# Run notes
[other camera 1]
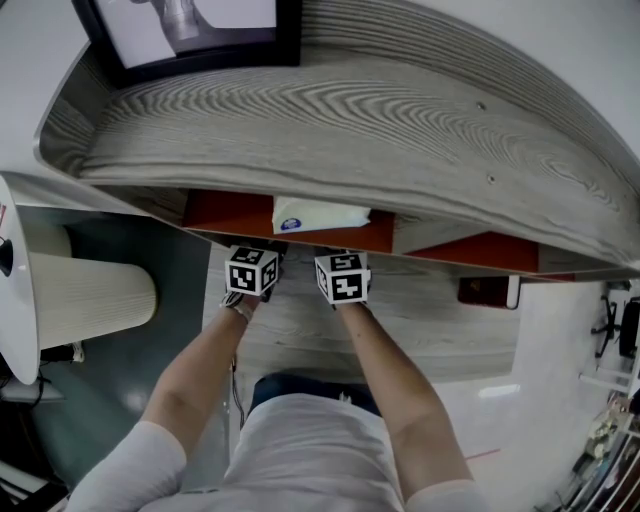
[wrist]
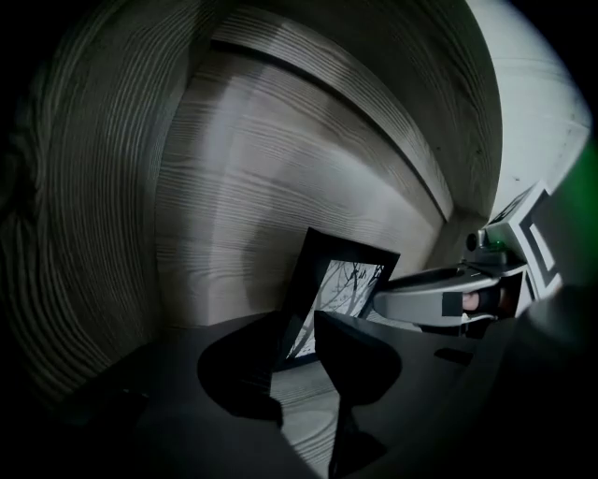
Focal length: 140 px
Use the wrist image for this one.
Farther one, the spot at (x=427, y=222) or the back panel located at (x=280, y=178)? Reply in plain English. Depth comparison of the spot at (x=427, y=222) and the back panel located at (x=280, y=178): the farther is the spot at (x=427, y=222).
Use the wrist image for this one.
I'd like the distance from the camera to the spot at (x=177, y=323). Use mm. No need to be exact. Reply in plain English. The camera is separated from the spot at (x=177, y=323) by 119mm.
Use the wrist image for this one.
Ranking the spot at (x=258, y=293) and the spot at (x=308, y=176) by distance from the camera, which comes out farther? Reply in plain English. Comparing the spot at (x=308, y=176) and the spot at (x=258, y=293), the more distant object is the spot at (x=258, y=293).
